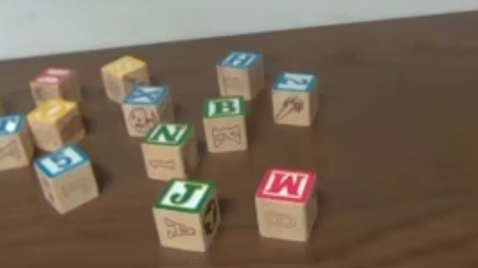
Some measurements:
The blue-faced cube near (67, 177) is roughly 3 cm across.
